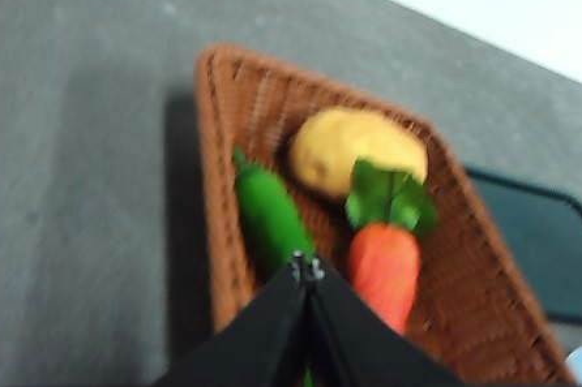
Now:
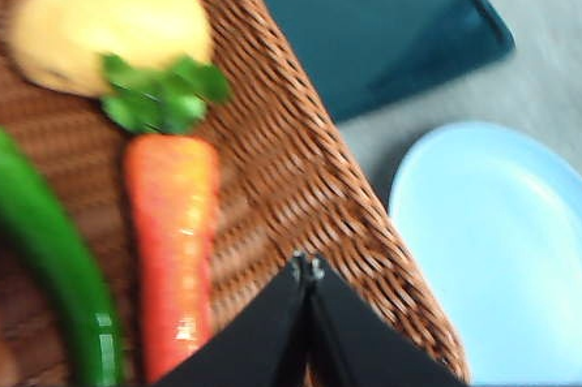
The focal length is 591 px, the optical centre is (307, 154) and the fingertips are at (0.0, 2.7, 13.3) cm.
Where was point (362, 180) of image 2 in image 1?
[542, 323]
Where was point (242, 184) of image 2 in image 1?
[428, 311]
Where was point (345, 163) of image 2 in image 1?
[528, 302]
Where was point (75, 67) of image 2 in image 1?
[336, 161]
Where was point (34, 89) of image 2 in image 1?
[294, 187]
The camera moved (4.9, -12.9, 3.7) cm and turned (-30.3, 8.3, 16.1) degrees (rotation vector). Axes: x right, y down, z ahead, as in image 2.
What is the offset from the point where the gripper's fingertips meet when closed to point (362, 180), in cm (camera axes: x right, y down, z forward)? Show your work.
Same point in image 1: (542, 323)
Lens distortion: small
Without the rotation = (542, 323) rotated by (30.3, -8.3, -16.1) degrees = (442, -53)
Shift in y = -53 − 180 = -233 px
Pixels from centre = -53 − 154 = -207 px
Depth = (focal length × move down − pixels from centre × move ahead) / shift = (591 × (-12.9) − (-207) × 3.7) / (-233) = (-7623.9 − (-765.9)) / (-233) = -6858 / (-233) = 29.4 cm
Right of the camera = (x − centre x) × depth / focal length = (362 − 307) × 29.4 / 591 = 2.7 cm
Down from the camera = (y − centre y) × depth / focal length = (180 − 154) × 29.4 / 591 = 1.3 cm
From the fingertips = (right, down, depth) − fingertips = (2.7, 1.3, 29.4) − (0.0, 2.7, 13.3) = (2.7, -1.4, 16.1) cm
Between the fingers? no
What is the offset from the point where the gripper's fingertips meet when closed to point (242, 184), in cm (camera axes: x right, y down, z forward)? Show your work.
Same point in image 1: (428, 311)
Lens distortion: small
Without the rotation = (428, 311) rotated by (30.3, -8.3, -16.1) degrees = (335, -33)
Shift in y = -33 − 184 = -217 px
Pixels from centre = -33 − 154 = -187 px
Depth = (focal length × move down − pixels from centre × move ahead) / shift = (591 × (-12.9) − (-187) × 3.7) / (-217) = (-7623.9 − (-691.9)) / (-217) = -6932 / (-217) = 31.9 cm
Right of the camera = (x − centre x) × depth / focal length = (242 − 307) × 31.9 / 591 = -3.5 cm
Down from the camera = (y − centre y) × depth / focal length = (184 − 154) × 31.9 / 591 = 1.6 cm
From the fingertips = (right, down, depth) − fingertips = (-3.5, 1.6, 31.9) − (0.0, 2.7, 13.3) = (-3.5, -1.1, 18.6) cm
Between the fingers? no
